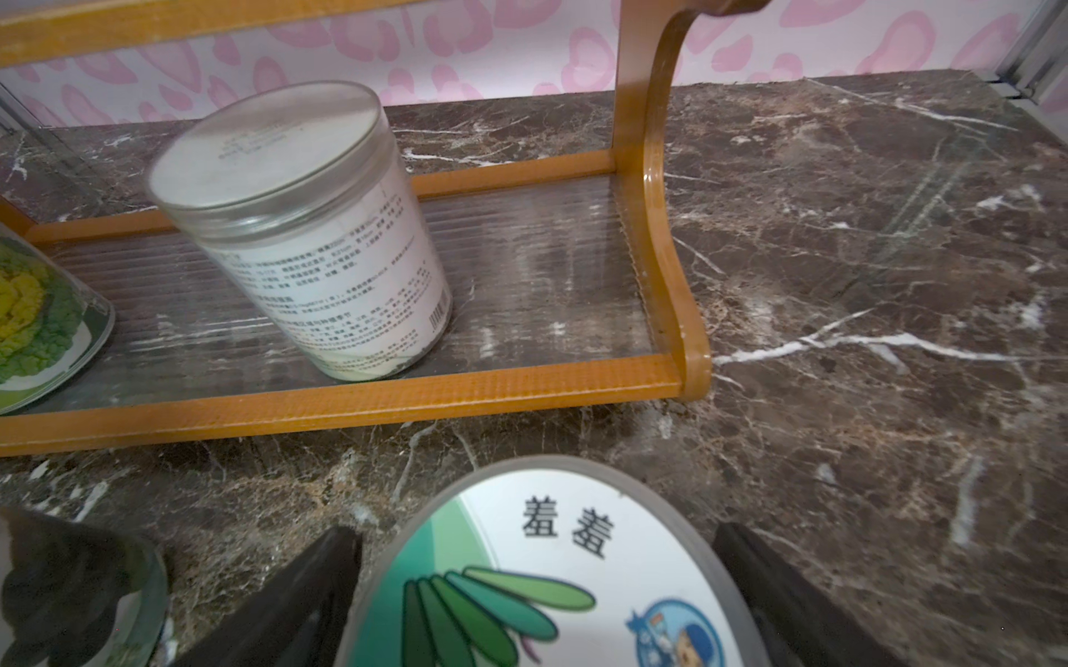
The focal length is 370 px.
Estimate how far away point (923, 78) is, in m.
0.339
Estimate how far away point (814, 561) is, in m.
0.148
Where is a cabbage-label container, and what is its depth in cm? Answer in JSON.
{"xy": [283, 184], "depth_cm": 12.3}
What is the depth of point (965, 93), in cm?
31.9
